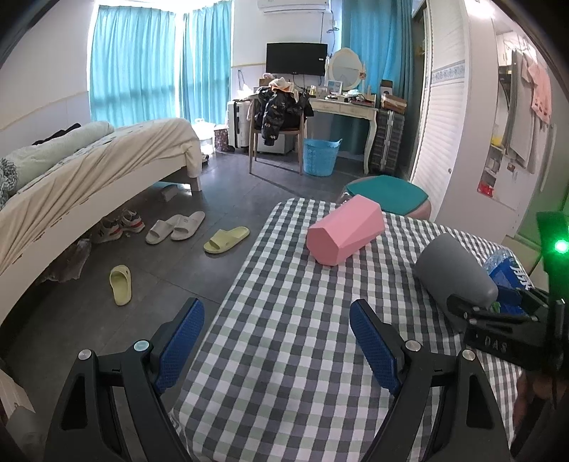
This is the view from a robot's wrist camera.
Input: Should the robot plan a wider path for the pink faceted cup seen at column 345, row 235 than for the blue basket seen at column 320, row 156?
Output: No.
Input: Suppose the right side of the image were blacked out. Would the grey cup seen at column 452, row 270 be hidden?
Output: Yes.
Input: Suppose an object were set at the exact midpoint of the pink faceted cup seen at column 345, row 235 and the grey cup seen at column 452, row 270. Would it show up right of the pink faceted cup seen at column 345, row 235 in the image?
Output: Yes.
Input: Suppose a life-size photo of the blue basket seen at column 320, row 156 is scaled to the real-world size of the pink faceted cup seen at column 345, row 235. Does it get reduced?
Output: Yes.
